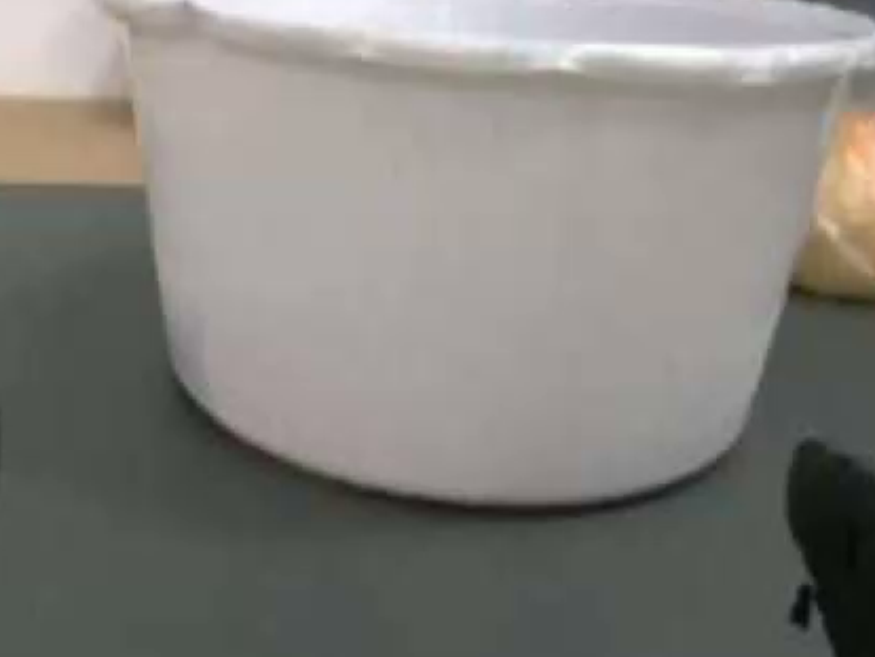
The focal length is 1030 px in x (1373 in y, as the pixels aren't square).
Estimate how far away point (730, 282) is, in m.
0.260
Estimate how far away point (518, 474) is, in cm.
26.8
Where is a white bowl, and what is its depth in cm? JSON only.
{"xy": [480, 237], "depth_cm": 23.9}
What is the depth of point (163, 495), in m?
0.278
